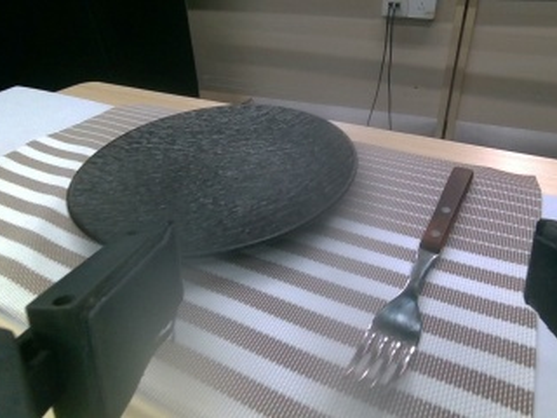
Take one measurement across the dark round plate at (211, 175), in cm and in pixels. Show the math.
Real size ≈ 19.8 cm
Edge pixels: (69, 208), (356, 151)
Apparent size = √((356 - 69)² + (208 - 151)²) = 293 px
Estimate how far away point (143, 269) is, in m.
0.07
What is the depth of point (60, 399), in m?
0.06
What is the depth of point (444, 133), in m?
1.40
